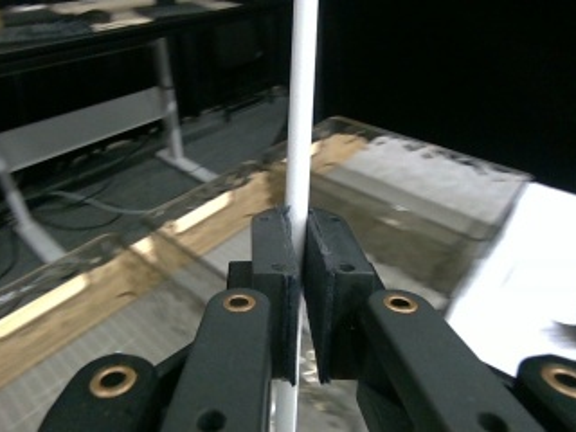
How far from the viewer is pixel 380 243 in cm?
39.1

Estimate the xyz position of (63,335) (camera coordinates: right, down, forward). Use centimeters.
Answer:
(-20.3, 10.8, 33.8)

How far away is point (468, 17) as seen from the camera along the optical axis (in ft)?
2.625

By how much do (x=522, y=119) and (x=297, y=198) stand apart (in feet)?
2.823

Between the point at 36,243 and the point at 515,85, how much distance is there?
5.155 feet

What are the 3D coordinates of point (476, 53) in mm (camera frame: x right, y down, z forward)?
(379, -330, 814)

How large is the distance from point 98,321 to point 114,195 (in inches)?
58.88

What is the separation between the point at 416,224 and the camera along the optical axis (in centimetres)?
37.7

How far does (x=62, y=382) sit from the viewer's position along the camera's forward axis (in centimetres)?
30.6

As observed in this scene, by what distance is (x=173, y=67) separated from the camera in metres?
2.188

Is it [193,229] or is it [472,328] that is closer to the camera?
[472,328]

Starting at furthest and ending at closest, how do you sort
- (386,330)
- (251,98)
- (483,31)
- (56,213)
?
(251,98) → (56,213) → (483,31) → (386,330)

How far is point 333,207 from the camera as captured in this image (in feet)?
1.345

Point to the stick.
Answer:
(299, 116)

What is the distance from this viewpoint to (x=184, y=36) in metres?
2.152

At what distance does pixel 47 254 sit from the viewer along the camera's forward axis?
1.372 metres

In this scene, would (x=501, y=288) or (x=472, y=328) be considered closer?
(x=472, y=328)

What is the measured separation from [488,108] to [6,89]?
1759 mm
